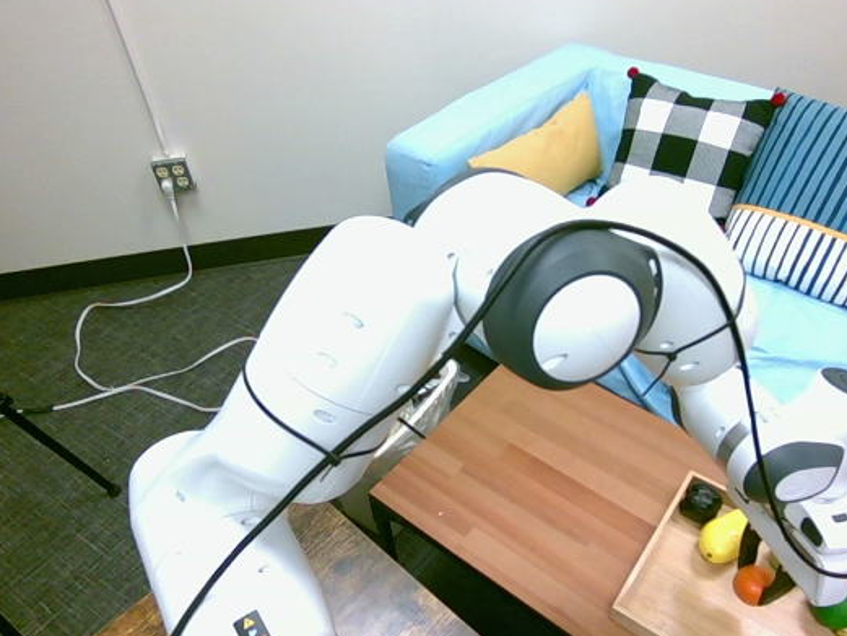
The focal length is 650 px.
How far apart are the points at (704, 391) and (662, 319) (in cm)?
27.3
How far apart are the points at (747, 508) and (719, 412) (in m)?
0.225
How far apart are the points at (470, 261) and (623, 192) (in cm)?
13.3
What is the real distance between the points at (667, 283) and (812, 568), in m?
0.471
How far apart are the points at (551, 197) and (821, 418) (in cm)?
40.3
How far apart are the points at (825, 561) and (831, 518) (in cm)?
4.8
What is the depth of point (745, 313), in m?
0.493
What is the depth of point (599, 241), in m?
0.384
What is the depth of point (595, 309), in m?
0.372
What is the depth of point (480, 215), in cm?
42.5
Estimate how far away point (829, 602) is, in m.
0.724
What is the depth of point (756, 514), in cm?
82.8
